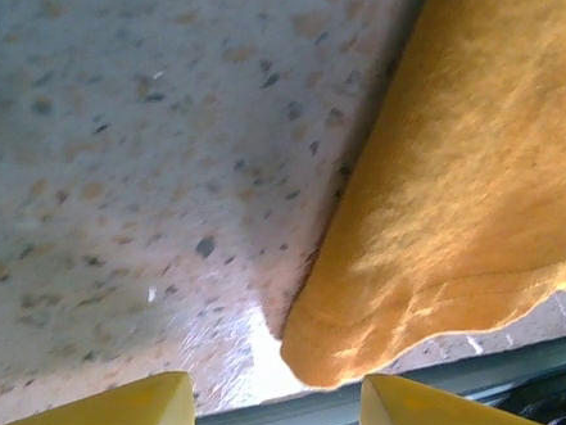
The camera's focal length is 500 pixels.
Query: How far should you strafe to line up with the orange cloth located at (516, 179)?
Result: 2.0 in right
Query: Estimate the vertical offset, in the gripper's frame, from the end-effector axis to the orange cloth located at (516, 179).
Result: 1.2 in up
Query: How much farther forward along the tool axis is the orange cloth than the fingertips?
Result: about 1.2 in
